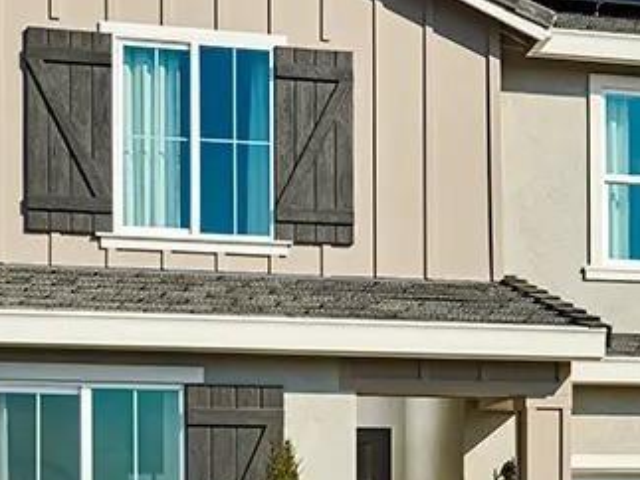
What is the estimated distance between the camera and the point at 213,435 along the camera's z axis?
10.1 metres

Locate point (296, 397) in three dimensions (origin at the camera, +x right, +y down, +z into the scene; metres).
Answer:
(-0.16, 1.05, 10.27)

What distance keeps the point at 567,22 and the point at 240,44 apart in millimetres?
2882

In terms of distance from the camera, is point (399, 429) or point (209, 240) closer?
point (209, 240)

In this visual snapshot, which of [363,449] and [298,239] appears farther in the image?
[363,449]

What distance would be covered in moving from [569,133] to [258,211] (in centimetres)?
282

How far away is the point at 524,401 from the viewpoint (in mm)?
10503

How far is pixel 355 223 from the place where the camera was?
11.2 meters

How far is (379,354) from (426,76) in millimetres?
2428

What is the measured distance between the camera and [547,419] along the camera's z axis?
10639mm

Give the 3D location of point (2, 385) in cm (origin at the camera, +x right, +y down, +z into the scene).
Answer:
(-200, 93, 1003)

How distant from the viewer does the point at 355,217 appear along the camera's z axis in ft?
36.6

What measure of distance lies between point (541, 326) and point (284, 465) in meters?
1.93

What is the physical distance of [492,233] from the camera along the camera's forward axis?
11.4 m

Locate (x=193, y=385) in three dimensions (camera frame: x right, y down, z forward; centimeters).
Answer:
(-82, 96, 1017)

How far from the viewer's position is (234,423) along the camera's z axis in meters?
10.2

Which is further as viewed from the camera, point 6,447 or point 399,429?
point 399,429

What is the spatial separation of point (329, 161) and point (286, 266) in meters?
0.82

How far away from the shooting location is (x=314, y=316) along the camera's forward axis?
993 centimetres

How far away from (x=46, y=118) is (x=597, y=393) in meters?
4.59

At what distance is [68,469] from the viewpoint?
10068mm
